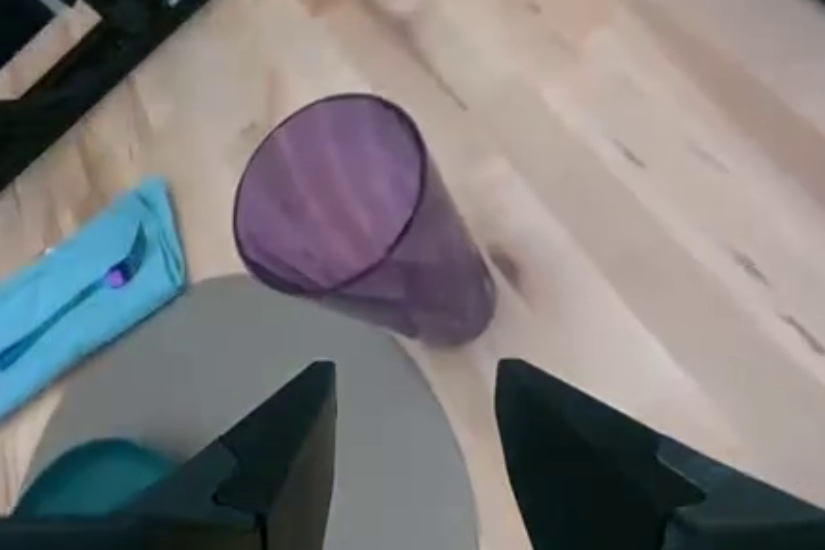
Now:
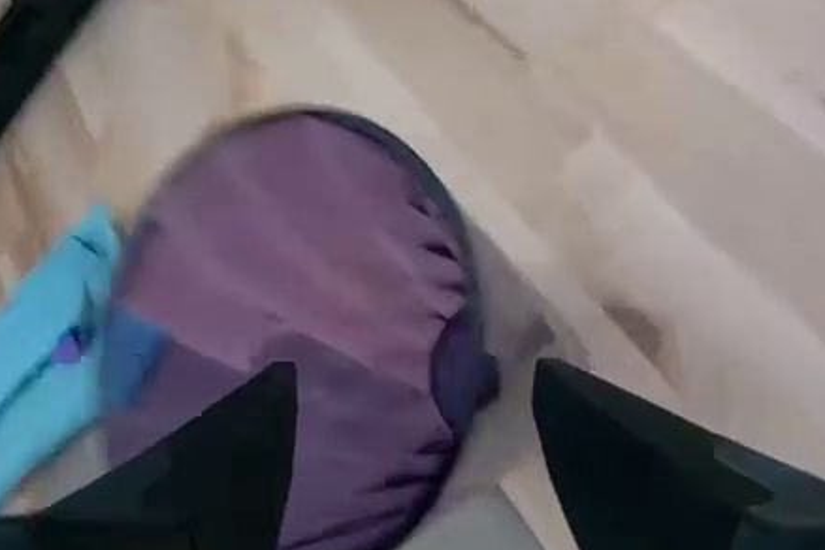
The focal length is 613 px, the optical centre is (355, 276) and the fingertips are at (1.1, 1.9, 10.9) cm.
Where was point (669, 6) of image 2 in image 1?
[549, 86]
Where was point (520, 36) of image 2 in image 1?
[465, 95]
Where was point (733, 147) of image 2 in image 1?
[575, 171]
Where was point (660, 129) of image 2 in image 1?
[536, 154]
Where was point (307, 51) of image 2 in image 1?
[325, 87]
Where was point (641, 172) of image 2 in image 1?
[523, 178]
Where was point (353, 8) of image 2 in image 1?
[360, 63]
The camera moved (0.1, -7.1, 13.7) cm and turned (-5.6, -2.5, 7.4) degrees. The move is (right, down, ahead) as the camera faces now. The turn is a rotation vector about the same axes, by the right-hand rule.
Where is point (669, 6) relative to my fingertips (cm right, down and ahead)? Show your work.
Same point in image 1: (549, 86)
Lens distortion: small
Without the rotation = (549, 86) rotated by (5.6, 2.5, -7.4) degrees = (555, -12)
Shift in x = 555 − 669 = -114 px
Pixels from centre = 555 − 355 = 200 px
Depth = (focal length × move right − pixels from centre × move ahead) / shift = (613 × 0.1 − 200 × 13.7) / (-114) = (61.3 − 2740) / (-114) = -2678.7 / (-114) = 23.5 cm
Right of the camera ≈ 12.2 cm
Down from the camera ≈ -10.5 cm
From the fingertips = (right, down, depth) − fingertips = (12.2, -10.5, 23.5) − (1.1, 1.9, 10.9) = (11.1, -12.4, 12.6) cm
Between the fingers? no
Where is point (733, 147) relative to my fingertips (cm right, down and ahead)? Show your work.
Same point in image 1: (575, 171)
Lens distortion: small
Without the rotation = (575, 171) rotated by (5.6, 2.5, -7.4) degrees = (591, 75)
Shift in x = 591 − 733 = -142 px
Pixels from centre = 591 − 355 = 236 px
Depth = (focal length × move right − pixels from centre × move ahead) / shift = (613 × 0.1 − 236 × 13.7) / (-142) = (61.3 − 3233.2) / (-142) = -3171.9 / (-142) = 22.3 cm
Right of the camera = (x − centre x) × depth / focal length = (733 − 355) × 22.3 / 613 = 13.8 cm
Down from the camera = (y − centre y) × depth / focal length = (147 − 276) × 22.3 / 613 = -4.7 cm
From the fingertips = (right, down, depth) − fingertips = (13.8, -4.7, 22.3) − (1.1, 1.9, 10.9) = (12.7, -6.6, 11.4) cm
Between the fingers? no
